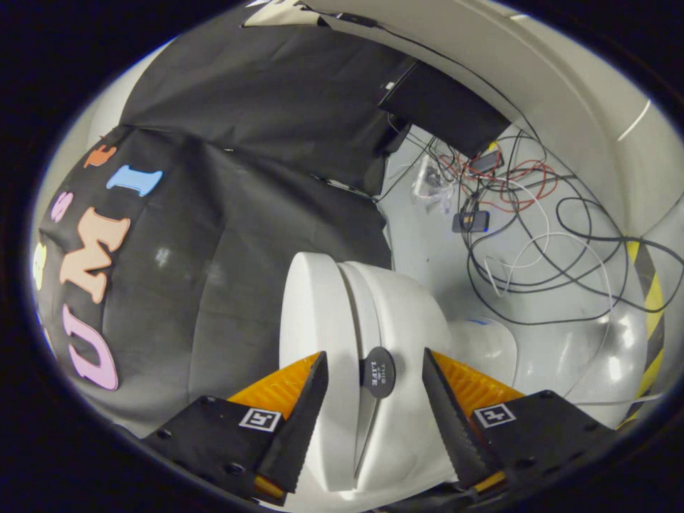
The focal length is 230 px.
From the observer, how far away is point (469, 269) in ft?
1.523

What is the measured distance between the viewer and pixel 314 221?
35.15 inches

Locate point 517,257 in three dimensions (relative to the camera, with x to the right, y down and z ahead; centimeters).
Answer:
(32.7, -0.1, 34.8)

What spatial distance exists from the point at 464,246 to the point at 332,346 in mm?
463

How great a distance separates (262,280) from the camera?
0.718 metres

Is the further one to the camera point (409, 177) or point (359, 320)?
point (409, 177)

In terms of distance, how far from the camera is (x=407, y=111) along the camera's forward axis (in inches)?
17.67

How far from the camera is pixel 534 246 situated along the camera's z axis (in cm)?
31.7

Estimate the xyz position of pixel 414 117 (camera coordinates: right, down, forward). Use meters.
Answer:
(0.160, -0.399, 0.458)

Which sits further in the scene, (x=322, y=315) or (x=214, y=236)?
(x=214, y=236)

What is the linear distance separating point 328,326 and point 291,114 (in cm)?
103.7

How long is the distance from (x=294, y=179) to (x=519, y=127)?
856 mm

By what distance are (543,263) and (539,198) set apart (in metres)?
0.150

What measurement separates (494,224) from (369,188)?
0.708 m

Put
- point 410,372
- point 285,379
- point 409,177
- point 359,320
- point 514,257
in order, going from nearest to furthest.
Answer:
1. point 285,379
2. point 410,372
3. point 359,320
4. point 514,257
5. point 409,177

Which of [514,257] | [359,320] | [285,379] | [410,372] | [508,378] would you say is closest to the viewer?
[285,379]

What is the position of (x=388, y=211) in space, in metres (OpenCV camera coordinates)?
(0.184, -0.208, 0.912)

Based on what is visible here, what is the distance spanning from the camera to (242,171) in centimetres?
85.0

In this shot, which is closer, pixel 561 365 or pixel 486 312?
pixel 561 365

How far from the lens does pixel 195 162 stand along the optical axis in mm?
774

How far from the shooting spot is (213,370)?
1.693ft

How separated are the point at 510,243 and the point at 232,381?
31.50 inches

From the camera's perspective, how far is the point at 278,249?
2.597ft
